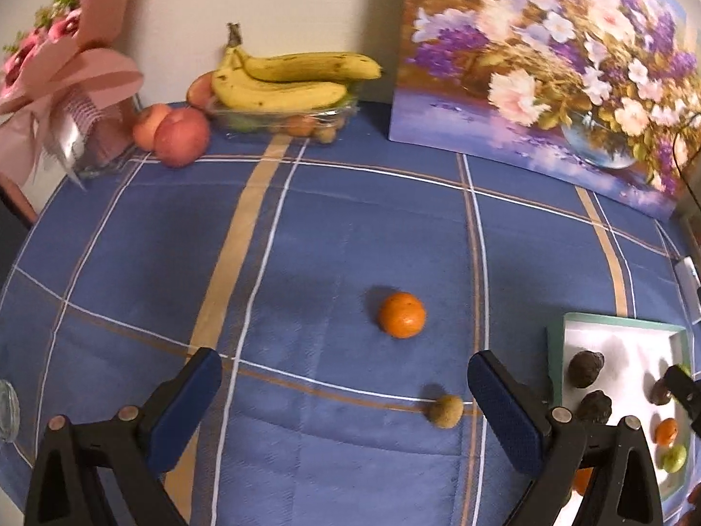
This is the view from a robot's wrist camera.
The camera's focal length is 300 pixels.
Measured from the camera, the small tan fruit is 17.9 centimetres away.
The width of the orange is 3.6 centimetres.
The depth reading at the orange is 21.0 centimetres.
